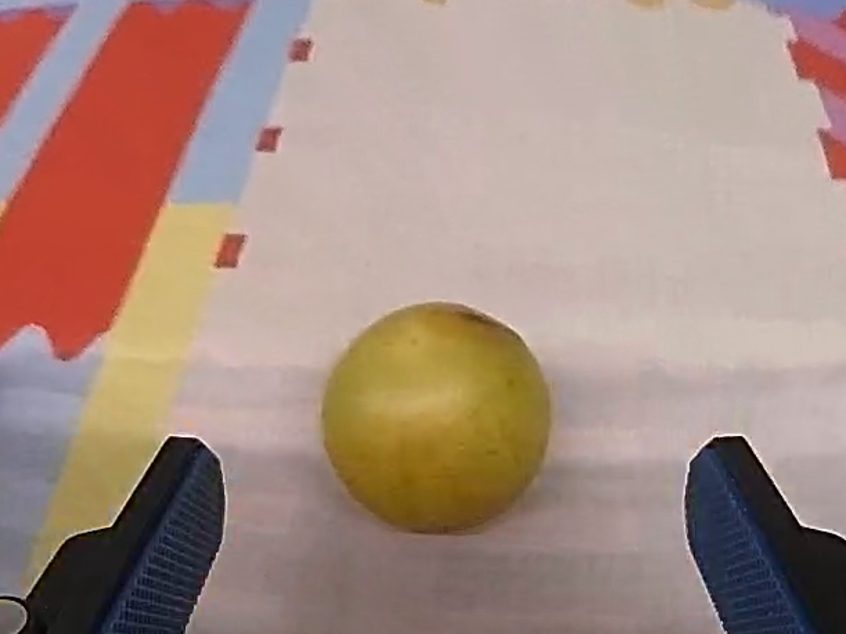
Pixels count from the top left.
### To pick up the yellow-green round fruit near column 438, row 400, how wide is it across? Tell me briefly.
Somewhere near 0.05 m.

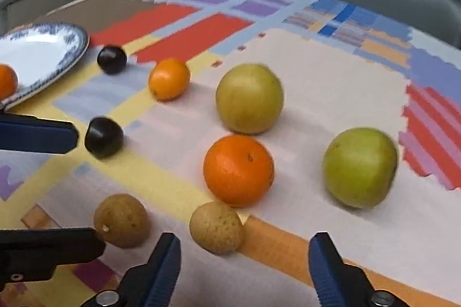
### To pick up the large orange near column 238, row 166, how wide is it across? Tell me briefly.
Somewhere near 0.04 m.

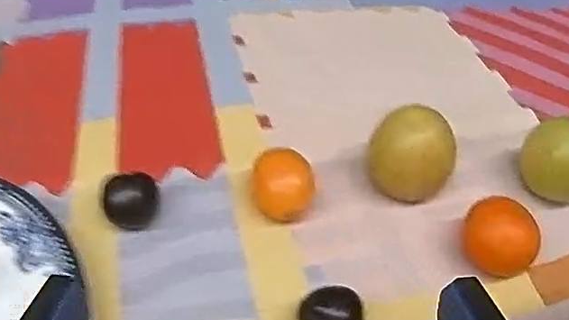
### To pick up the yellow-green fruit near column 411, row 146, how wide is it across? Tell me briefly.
Somewhere near 0.05 m.

